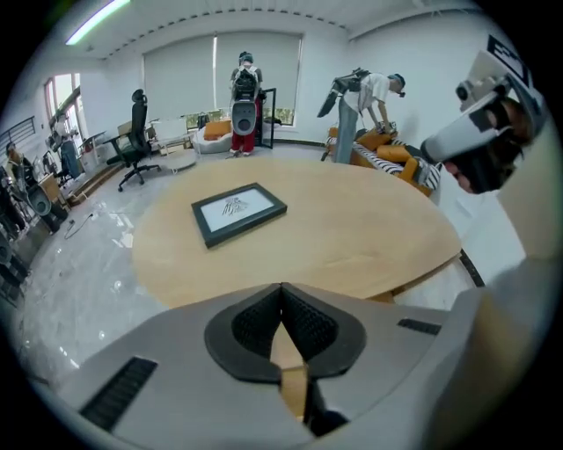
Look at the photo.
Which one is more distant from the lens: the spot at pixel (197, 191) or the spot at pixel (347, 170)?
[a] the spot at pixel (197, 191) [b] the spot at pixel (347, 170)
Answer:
b
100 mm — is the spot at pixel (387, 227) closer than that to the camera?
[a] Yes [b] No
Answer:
b
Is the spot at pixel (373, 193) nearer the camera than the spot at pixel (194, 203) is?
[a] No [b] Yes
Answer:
a
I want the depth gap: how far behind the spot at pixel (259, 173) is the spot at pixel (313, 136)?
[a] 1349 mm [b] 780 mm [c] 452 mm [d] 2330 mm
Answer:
d
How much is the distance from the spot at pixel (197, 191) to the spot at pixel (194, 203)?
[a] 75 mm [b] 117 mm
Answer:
a
